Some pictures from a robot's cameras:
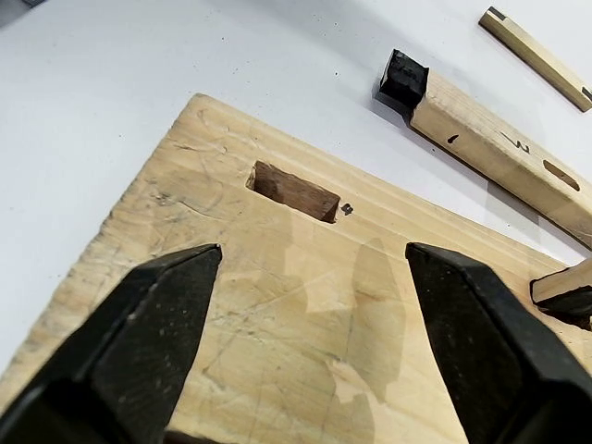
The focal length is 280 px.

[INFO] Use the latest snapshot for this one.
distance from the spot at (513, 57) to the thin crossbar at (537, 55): 1.0 inches.
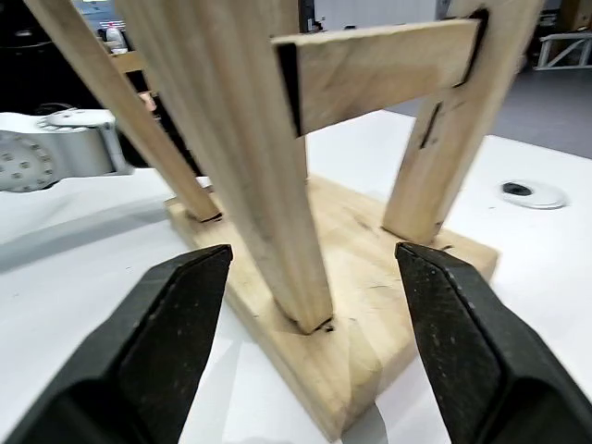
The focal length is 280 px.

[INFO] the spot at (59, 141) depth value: 9.8 inches.
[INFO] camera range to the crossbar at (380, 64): 3.6 inches.
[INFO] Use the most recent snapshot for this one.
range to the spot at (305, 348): 5.1 inches.
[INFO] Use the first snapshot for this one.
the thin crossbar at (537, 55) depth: 11.4 inches.
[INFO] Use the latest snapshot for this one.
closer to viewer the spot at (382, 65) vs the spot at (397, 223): The spot at (382, 65).
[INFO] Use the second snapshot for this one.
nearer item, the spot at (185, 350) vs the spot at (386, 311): The spot at (185, 350).
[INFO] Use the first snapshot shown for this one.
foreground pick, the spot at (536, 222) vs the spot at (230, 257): The spot at (230, 257).
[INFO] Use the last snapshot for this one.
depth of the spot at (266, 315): 5.8 inches.
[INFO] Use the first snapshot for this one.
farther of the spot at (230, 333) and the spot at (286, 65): The spot at (286, 65).
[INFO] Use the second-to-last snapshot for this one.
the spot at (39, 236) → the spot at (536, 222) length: 11.1 inches.
